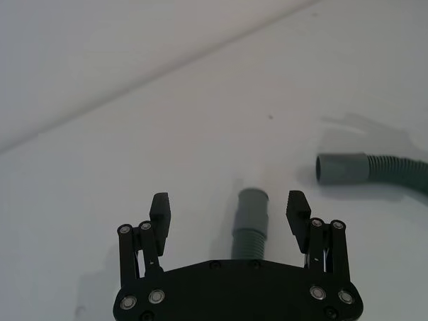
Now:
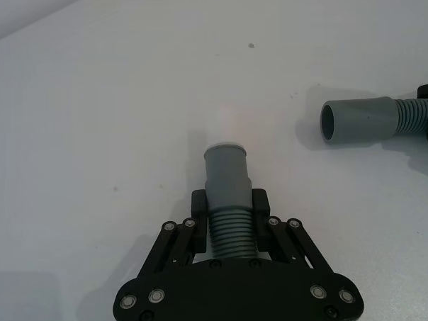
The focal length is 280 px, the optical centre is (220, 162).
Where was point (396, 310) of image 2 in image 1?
out of view
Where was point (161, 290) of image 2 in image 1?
on the gripper
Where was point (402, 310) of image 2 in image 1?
out of view
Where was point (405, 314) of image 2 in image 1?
out of view
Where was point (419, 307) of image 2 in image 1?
out of view
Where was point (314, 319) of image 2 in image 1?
on the gripper
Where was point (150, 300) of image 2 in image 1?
on the gripper
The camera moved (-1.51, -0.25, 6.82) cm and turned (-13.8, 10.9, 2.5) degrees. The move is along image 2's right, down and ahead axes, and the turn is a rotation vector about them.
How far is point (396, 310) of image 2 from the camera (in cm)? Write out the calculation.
In image 1: out of view, so can't triangulate
Estimated depth ≈ 13.0 cm
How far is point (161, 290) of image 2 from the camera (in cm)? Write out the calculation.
In image 1: it moves with the camera, so can't triangulate
Estimated depth ≈ 9.4 cm
